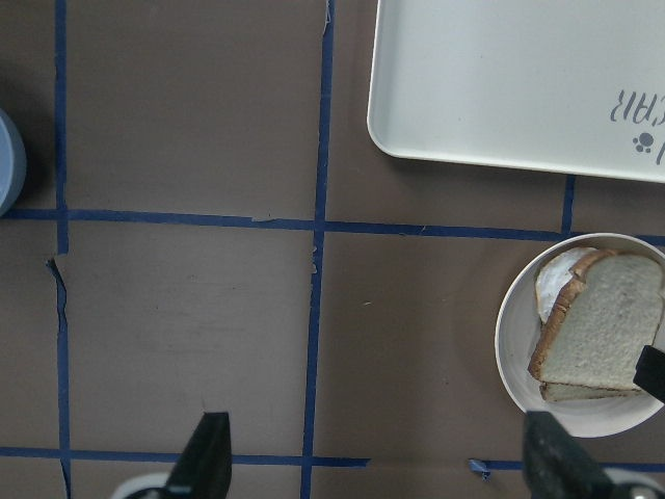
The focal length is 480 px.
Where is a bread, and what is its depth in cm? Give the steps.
Location: (606, 314)
Opposite edges: (578, 394), (623, 254)
Size in the image = sqrt((623 - 578)**2 + (394 - 254)**2) = 147 px
True size ~ 14.5 cm
Distance from the camera = focal length * true size / size in the image = 480 * 14.5 / 147 = 47.3 cm
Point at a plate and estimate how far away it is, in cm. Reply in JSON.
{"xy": [604, 416], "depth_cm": 48.3}
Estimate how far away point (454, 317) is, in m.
0.479
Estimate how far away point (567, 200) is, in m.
0.470
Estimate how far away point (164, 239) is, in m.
0.459
